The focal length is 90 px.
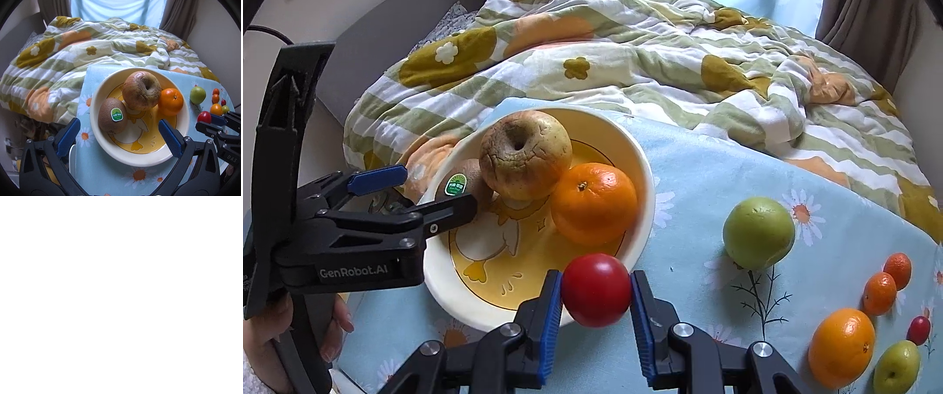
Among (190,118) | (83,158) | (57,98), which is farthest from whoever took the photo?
(57,98)

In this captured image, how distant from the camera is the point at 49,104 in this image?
354 millimetres

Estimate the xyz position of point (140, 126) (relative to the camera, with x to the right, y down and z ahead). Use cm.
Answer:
(4.0, 6.6, 16.7)

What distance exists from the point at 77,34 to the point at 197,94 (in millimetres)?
742

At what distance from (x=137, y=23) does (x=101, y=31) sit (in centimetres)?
80.4

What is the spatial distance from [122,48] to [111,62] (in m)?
0.15

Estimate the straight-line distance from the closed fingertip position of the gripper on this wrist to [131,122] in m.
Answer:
0.05

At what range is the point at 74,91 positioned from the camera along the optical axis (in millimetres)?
365

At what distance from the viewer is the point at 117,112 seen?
0.14m

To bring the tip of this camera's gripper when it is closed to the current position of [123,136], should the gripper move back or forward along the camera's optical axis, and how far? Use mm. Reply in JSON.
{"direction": "forward", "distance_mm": 25}

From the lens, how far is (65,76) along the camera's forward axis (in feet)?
1.47

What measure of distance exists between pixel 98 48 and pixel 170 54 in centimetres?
58.2

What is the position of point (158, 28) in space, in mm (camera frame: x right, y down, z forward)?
(603, -984, 1100)

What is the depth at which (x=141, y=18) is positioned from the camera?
3.297 ft

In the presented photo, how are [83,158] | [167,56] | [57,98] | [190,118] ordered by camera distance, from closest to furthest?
[83,158]
[190,118]
[57,98]
[167,56]

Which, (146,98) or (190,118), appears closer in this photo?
(146,98)

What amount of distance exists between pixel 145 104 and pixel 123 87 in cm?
4.6

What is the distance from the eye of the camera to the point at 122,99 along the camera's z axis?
19.2 cm

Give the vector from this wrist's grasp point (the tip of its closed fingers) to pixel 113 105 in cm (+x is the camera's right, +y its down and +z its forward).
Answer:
(-1.0, -1.3, 1.5)

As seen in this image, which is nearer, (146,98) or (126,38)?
(146,98)

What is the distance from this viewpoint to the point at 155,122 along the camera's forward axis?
0.567ft

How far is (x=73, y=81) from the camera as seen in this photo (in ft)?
1.26

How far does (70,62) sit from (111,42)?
287 millimetres

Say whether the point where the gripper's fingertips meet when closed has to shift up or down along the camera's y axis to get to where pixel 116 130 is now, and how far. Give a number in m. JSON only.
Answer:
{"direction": "down", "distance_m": 0.024}

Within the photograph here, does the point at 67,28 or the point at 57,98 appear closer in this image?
the point at 57,98

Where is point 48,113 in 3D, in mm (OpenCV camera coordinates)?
(-356, 105, 351)

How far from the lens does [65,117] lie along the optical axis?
0.34m
